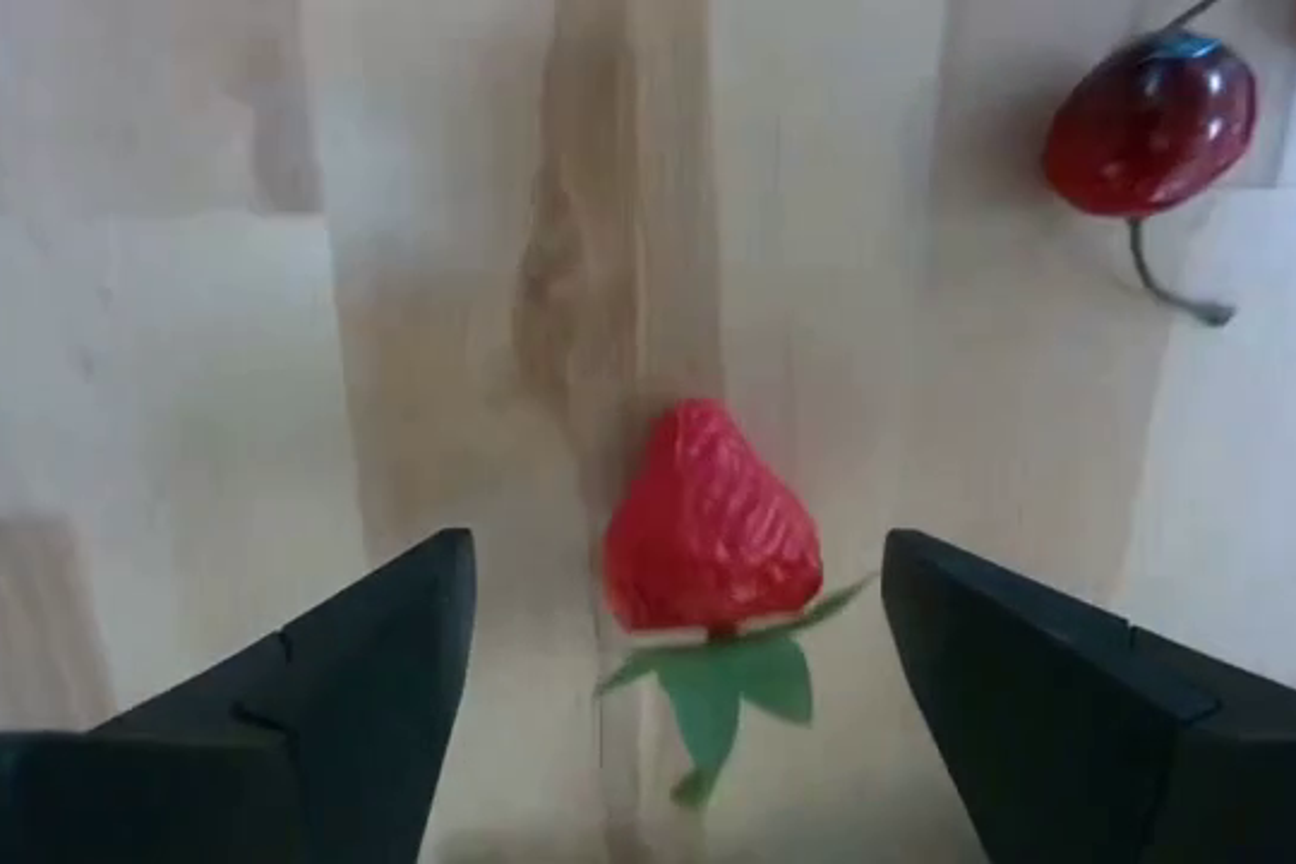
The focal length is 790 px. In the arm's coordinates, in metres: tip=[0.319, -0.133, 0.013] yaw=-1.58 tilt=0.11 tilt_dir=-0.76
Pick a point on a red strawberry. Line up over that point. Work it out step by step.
Red strawberry: pixel (714, 565)
Where the gripper would land: (704, 564)
Gap right in the image: about 0.000 m
Gap up in the image: about 0.003 m
Image right, in the arm's axes = (cos(yaw), sin(yaw)) = (cos(-1.58), sin(-1.58)) = (-0.009, -1.000)
Image up, in the arm's axes = (-sin(yaw), cos(yaw)) = (1.000, -0.009)
Move = gap right * image right + gap up * image up = 0.000 * (-0.009, -1.000) + 0.003 * (1.000, -0.009) = (0.003, 0.000) m
New position = tip + move = (0.319, -0.133) + (0.003, 0.000) = (0.322, -0.133) m
Distance to move = sqrt(0.003^2 + 0.000^2) = 0.003 m
Already lined up (within 0.02 m)? 0.003 < 0.02, so yes
